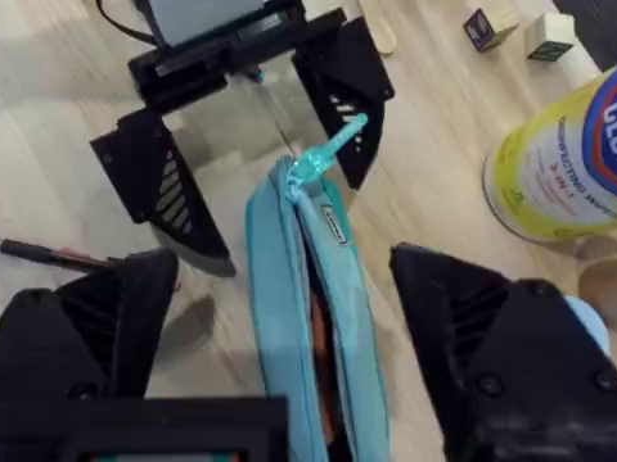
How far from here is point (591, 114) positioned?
1.010 ft

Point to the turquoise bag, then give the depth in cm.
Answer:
[306,302], 28.1 cm

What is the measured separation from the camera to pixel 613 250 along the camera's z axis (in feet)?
1.449

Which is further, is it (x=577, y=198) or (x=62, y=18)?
(x=62, y=18)

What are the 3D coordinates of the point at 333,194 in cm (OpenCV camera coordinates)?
(1.8, -2.8, 35.3)

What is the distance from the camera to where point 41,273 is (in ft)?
1.111

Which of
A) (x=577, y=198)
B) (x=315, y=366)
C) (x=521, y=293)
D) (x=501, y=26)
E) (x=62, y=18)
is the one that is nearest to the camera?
(x=521, y=293)

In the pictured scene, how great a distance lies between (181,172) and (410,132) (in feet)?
0.745

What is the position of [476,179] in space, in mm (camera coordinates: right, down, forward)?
(148, -46, 426)

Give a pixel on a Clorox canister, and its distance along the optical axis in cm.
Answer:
[597,141], 30.4 cm

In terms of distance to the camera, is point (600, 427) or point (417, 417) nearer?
point (600, 427)

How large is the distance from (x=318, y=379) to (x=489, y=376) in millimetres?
193

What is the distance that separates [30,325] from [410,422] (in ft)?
1.048

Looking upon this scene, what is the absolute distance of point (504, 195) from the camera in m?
0.398

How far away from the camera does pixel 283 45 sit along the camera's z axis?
0.255 metres

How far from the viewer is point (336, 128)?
0.309 meters

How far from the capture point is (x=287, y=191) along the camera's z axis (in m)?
0.290

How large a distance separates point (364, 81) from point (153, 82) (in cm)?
12.4

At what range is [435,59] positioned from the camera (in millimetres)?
440
